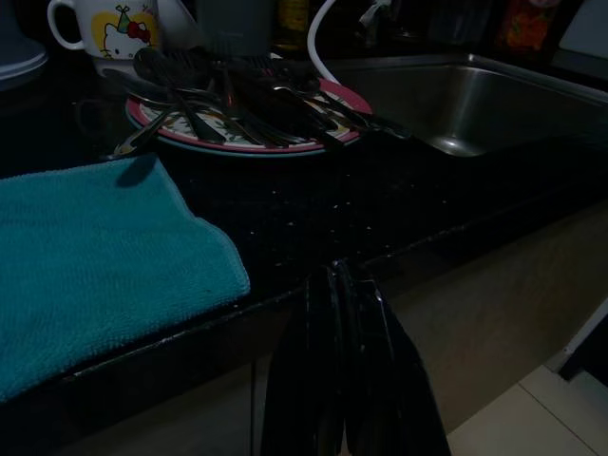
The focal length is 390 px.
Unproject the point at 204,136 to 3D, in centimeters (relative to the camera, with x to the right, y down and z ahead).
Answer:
(-7.0, -6.2, 26.8)

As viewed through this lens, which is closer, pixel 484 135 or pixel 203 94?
pixel 203 94

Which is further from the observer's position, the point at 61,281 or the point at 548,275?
the point at 548,275

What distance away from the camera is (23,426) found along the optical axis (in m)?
0.14

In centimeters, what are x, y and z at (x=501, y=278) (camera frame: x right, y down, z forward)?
(21.4, 5.9, 42.0)

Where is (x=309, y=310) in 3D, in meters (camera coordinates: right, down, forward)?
(0.001, 0.019, 0.084)

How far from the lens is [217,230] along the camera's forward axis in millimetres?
203

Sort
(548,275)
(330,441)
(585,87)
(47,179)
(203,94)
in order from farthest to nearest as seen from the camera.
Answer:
(585,87) > (548,275) > (203,94) > (47,179) > (330,441)

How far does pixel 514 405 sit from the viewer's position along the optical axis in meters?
1.01

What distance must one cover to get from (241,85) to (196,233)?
0.646 feet

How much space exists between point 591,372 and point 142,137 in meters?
1.36

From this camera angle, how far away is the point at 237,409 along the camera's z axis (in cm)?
26.7

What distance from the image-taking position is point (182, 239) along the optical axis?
19.8 centimetres

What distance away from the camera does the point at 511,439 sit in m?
0.93

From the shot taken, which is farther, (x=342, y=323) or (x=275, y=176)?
(x=275, y=176)

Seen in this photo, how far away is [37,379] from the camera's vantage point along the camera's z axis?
0.14 m

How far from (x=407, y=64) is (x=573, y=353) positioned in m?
0.91

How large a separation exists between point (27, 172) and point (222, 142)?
0.13 meters

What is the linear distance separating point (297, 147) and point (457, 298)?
230mm

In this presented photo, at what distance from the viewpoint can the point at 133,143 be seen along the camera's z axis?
0.836 ft

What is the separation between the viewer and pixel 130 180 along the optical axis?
0.24 m

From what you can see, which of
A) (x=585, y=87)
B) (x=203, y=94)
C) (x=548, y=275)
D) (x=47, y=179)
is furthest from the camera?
(x=585, y=87)

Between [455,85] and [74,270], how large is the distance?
2.713 ft
